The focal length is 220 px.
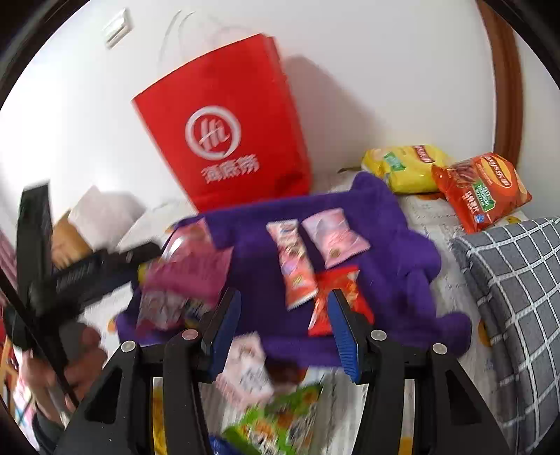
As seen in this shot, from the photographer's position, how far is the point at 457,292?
16.1 cm

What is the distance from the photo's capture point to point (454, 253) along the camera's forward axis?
0.19 m

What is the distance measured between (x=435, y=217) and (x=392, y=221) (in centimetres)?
9.9

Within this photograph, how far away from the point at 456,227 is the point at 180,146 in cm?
42.0

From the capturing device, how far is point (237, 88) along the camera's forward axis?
0.730 ft

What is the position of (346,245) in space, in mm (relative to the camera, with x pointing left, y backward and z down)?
(-69, -233, 7)

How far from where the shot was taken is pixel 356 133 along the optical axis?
1.194 feet

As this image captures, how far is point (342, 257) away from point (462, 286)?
0.14 metres

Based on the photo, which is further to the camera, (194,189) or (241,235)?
(194,189)

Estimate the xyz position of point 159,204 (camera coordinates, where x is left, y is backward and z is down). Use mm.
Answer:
(360, -541, -99)

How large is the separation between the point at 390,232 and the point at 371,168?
161 millimetres

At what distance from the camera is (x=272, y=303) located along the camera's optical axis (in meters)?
0.21

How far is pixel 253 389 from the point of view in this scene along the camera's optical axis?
0.13 meters

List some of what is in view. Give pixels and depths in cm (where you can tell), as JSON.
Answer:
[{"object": "pink-and-white packet", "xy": [247, 371], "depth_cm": 14.0}, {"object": "orange chip bag", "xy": [483, 189]}, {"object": "checked grey cushion", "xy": [518, 298]}, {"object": "red packet", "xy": [324, 308]}, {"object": "green packet", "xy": [277, 420], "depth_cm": 9.6}, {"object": "red paper bag", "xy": [224, 140], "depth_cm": 28.0}]

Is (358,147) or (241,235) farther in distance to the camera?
(358,147)

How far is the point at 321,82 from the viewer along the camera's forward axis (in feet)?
1.00

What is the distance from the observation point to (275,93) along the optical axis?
228mm

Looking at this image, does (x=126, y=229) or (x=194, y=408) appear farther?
(x=126, y=229)
